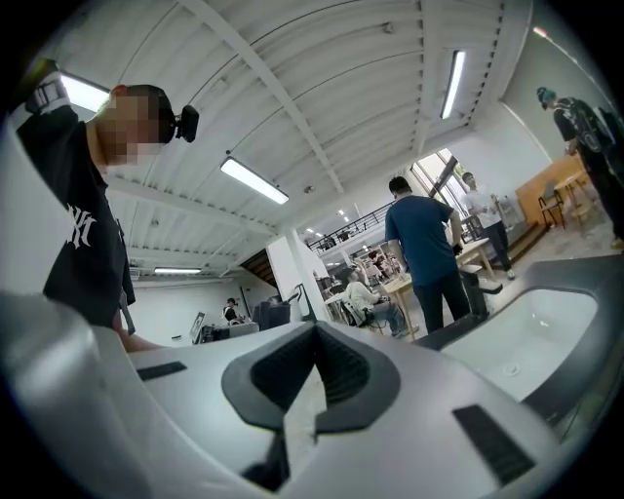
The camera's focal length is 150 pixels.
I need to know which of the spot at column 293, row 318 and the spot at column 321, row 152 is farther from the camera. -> The spot at column 293, row 318
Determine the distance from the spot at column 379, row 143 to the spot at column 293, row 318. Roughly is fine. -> 14 feet
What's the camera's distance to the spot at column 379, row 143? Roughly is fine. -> 7 feet
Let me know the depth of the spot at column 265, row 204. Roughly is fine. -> 9 feet
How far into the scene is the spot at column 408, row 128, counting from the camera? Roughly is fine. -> 7 feet
